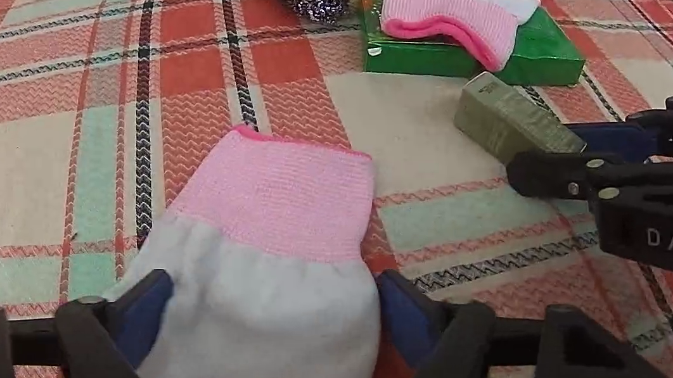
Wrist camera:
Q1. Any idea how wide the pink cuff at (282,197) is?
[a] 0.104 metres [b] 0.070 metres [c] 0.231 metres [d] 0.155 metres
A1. [b] 0.070 metres

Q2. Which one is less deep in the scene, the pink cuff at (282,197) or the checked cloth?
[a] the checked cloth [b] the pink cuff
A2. [b] the pink cuff

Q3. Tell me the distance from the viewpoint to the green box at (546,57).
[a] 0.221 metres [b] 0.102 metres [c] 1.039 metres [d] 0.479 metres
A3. [a] 0.221 metres

